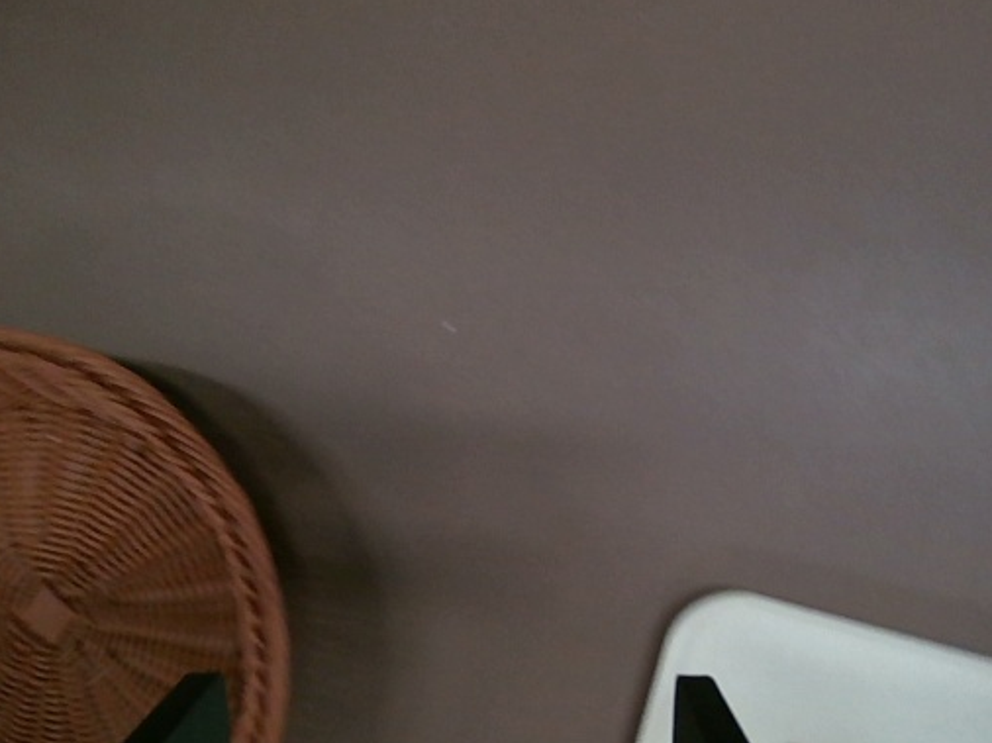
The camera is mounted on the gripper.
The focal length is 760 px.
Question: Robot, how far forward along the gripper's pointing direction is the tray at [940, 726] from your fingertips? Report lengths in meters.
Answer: The tray at [940, 726]: 0.164 m.

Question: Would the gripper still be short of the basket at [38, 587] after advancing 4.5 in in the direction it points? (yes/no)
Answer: Yes.

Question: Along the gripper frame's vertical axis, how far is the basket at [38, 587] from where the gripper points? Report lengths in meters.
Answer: You'd move 0.062 m down.

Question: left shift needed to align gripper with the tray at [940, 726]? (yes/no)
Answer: No.

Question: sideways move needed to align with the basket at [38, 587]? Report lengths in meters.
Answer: Approximately 0.236 m to the left.

